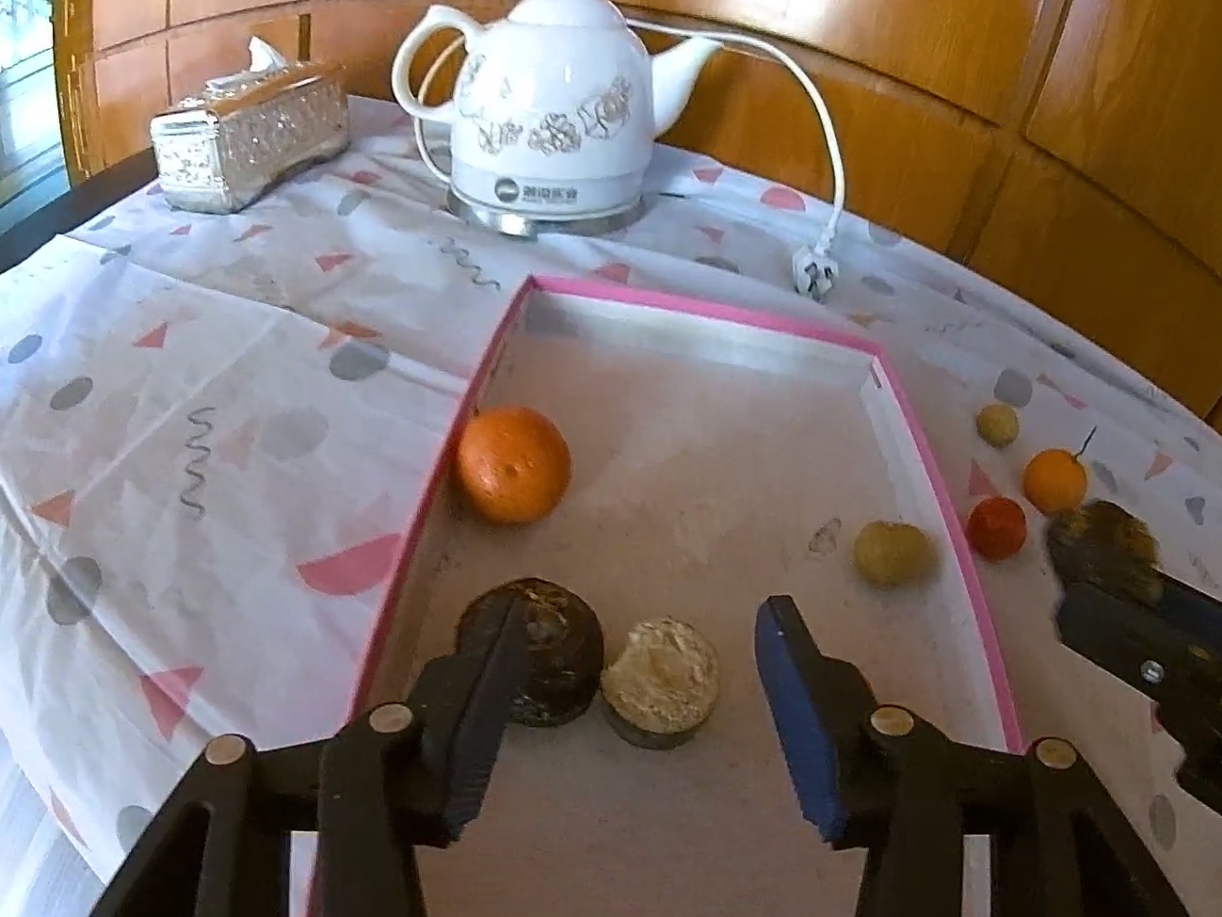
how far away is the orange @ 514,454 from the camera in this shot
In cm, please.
17.7
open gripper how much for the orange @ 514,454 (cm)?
3.7
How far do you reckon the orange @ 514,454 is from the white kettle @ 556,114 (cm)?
25.2
